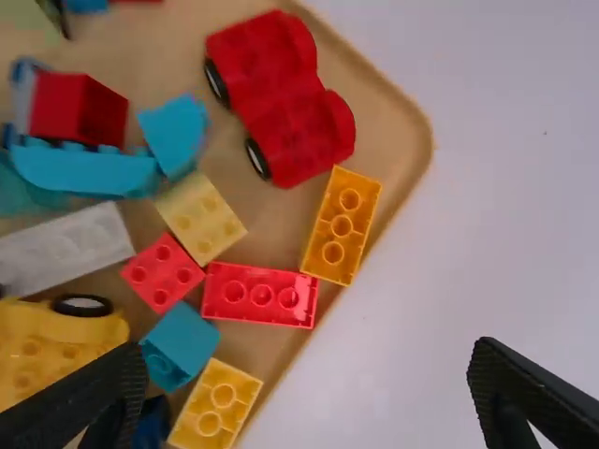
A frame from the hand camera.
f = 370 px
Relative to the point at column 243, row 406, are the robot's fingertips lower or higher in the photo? higher
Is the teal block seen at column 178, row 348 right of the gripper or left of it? left
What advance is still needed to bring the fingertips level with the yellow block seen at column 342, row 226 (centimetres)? 12.2 centimetres
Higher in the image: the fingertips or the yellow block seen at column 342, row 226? the yellow block seen at column 342, row 226
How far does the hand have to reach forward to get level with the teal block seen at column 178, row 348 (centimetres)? 7.0 centimetres
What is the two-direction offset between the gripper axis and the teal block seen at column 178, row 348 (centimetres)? left 6.7 centimetres, then down 6.5 centimetres
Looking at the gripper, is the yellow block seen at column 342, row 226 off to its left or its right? right
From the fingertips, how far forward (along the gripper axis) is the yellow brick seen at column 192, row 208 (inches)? 4.4 inches
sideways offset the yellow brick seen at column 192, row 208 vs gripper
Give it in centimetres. left 6.2 centimetres
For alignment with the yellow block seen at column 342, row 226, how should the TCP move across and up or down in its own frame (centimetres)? right 2.0 centimetres, then down 2.1 centimetres
